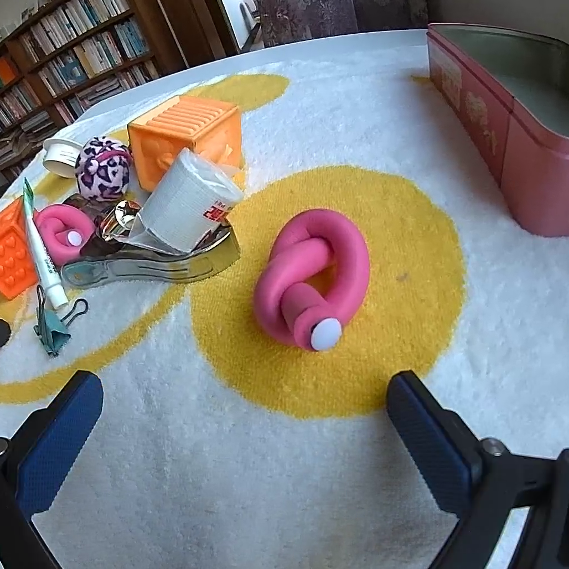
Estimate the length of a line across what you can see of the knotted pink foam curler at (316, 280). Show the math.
True size: about 4.0 cm
Edges: (269, 260), (362, 300)
Size in the image = sqrt((362 - 269)^2 + (300 - 260)^2) = 101 px
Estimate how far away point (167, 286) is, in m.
0.18
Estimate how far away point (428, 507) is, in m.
0.08
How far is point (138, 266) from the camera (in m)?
0.19
